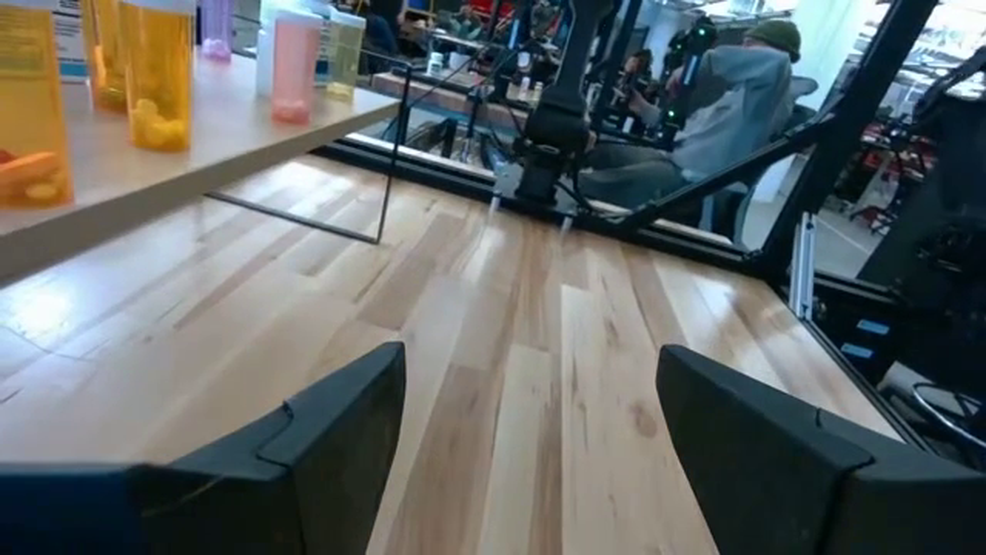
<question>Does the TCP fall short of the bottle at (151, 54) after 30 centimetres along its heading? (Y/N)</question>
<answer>N</answer>
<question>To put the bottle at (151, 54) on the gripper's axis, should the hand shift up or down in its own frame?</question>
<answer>Up</answer>
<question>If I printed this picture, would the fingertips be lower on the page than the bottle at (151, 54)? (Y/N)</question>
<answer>Y</answer>
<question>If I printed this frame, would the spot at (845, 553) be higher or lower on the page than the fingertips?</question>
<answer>Lower</answer>
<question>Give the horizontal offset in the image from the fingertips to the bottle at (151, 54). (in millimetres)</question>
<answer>Left: 164 millimetres</answer>
